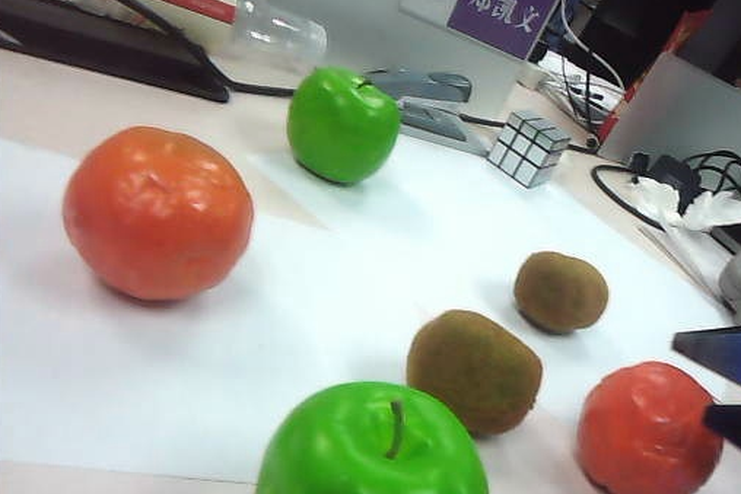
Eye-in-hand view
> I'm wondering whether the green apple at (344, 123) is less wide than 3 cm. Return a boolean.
False
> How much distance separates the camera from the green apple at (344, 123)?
The range from the camera to the green apple at (344, 123) is 46.1 cm.
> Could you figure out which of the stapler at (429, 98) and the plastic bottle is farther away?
Given the stapler at (429, 98) and the plastic bottle, the farther one from the lens is the stapler.
